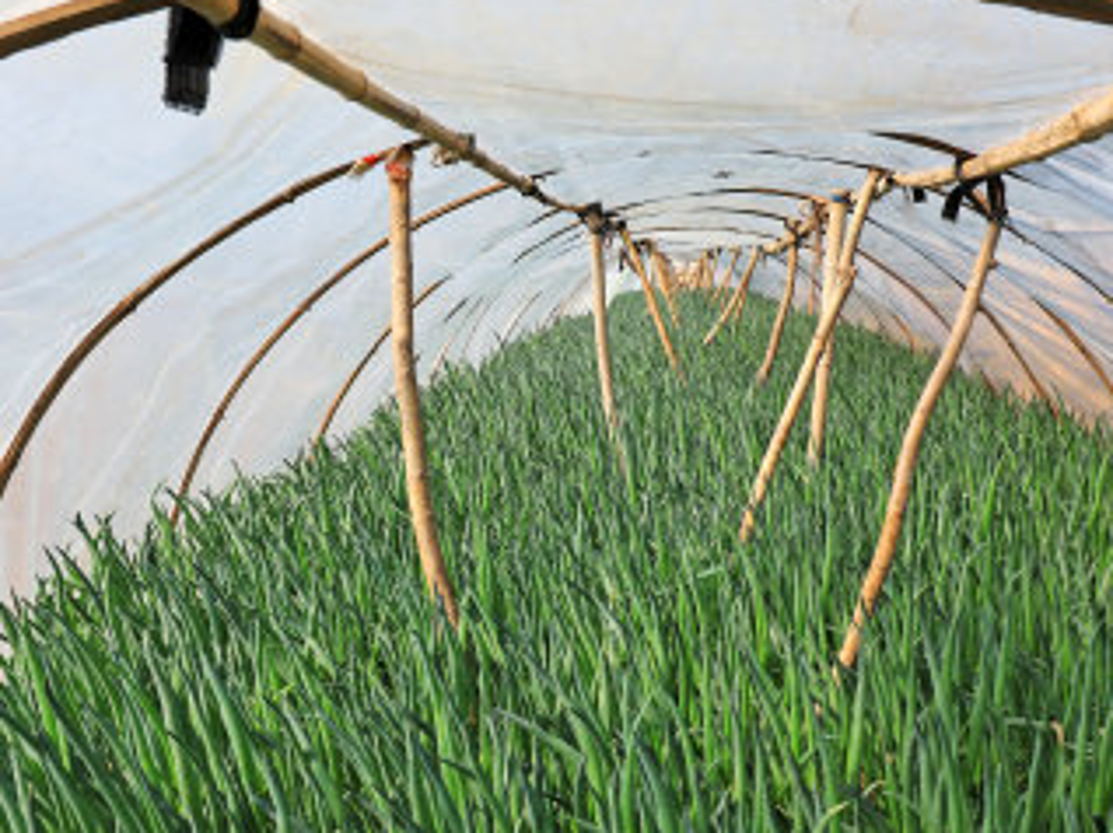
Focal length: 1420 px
Estimate how far from the lens the bamboo stake in soil located at (414, 390) is. Give it in meters. Leave out the unit.
2.47
Straight-line distance, the tied knot on pole located at (208, 43) to the bamboo stake in soil located at (414, 390) in meters? Leave out the unit.
0.81
Width of the bamboo stake in soil located at (414, 390) please. Give it in meters. Leave out the unit.
0.04
Find the depth of the tied knot on pole located at (208, 43). Give it in meters. Leave out the unit.
1.73
